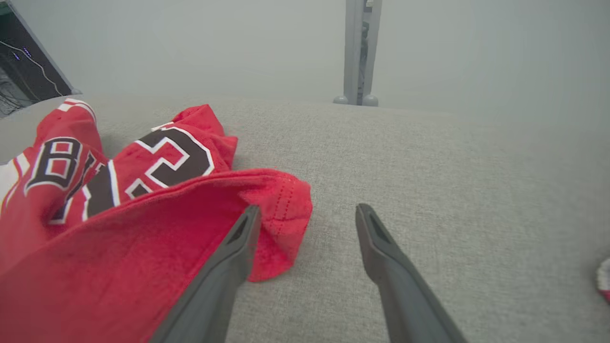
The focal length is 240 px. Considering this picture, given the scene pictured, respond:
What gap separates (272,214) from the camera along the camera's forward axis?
115mm

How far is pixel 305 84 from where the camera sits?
603 mm

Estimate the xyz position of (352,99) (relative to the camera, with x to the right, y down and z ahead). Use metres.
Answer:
(0.123, -0.238, 0.607)

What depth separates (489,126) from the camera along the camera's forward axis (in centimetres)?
26.0

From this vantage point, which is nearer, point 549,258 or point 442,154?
point 549,258

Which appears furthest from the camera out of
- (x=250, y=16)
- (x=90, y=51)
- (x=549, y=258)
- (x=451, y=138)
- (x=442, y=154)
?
(x=90, y=51)

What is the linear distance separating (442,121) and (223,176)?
0.27 m

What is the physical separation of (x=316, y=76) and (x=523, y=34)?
41.7 centimetres

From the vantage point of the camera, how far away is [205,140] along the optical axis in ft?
0.54

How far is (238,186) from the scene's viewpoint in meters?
0.11

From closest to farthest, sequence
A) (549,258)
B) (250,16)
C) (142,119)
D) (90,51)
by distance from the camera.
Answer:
(549,258) → (142,119) → (250,16) → (90,51)

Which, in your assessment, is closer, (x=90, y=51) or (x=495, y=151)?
(x=495, y=151)

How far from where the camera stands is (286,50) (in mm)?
555

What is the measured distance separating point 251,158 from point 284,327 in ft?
0.51

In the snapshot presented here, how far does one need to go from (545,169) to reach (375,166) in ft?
0.51

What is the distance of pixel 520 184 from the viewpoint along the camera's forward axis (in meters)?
0.19

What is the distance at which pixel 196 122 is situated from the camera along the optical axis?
22.7 cm

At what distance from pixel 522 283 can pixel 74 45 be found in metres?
1.12

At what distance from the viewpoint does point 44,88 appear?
1392 millimetres

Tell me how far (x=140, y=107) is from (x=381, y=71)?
0.49 metres

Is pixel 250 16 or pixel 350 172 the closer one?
pixel 350 172

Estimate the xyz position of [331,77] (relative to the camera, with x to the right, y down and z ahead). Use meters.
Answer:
(0.065, -0.279, 0.576)

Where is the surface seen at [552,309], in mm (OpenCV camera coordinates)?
(139, 67, 124)
